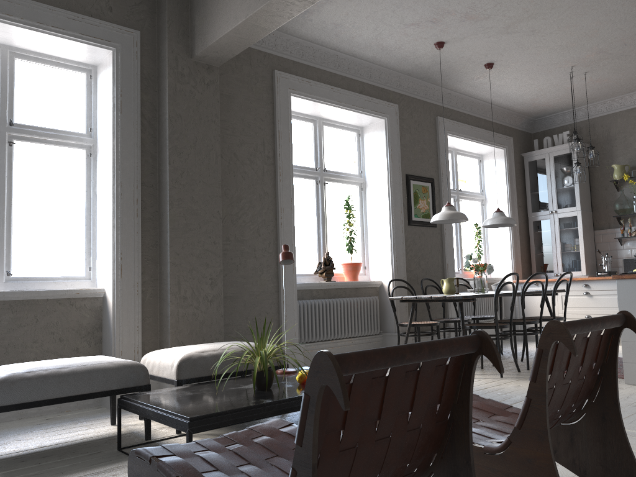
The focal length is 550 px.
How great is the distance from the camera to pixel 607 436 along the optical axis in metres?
1.92

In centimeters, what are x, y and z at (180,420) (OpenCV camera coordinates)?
(-71, 81, 243)

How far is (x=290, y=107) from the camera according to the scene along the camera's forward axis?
5.45m

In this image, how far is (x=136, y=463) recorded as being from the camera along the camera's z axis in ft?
5.31

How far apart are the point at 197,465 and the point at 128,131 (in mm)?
3424

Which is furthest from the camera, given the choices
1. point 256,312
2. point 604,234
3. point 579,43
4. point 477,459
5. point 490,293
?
point 604,234

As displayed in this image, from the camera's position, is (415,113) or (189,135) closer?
(189,135)

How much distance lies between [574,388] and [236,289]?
3.49 metres

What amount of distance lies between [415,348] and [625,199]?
7.25m

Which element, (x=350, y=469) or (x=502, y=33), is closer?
(x=350, y=469)

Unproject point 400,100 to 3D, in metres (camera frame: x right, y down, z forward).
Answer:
(0.71, -1.65, 6.61)

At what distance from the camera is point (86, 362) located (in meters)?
3.08

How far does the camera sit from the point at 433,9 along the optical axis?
16.2ft

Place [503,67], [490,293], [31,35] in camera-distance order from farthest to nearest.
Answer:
[503,67] → [490,293] → [31,35]

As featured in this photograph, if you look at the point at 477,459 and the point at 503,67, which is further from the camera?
the point at 503,67

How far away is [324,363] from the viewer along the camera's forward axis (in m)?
0.99

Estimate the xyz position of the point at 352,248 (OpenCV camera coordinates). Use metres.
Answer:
(0.12, 0.11, 6.24)

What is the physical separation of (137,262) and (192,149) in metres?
1.01

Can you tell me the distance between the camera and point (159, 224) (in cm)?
443

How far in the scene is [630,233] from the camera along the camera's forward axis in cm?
738

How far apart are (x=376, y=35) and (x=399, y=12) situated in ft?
1.57

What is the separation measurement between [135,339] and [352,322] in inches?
94.5

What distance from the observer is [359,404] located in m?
1.14
